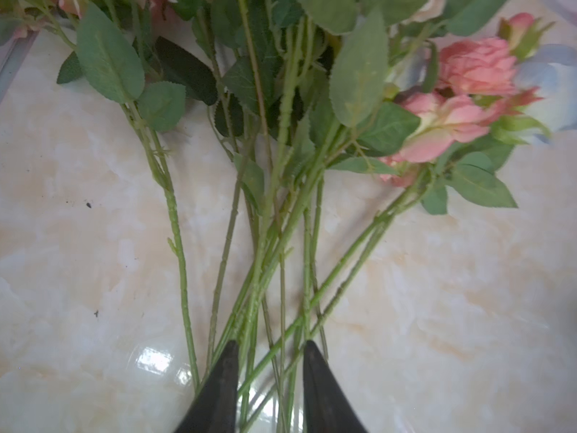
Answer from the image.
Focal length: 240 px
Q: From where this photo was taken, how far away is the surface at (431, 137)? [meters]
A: roughly 0.190 meters
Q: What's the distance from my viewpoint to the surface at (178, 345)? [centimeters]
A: roughly 19.8 centimeters
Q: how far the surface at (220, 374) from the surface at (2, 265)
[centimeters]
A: roughly 23.1 centimeters
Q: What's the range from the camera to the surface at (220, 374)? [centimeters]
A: roughly 7.3 centimeters
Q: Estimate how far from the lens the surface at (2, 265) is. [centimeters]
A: roughly 17.4 centimeters
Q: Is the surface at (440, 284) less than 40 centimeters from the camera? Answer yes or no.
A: yes
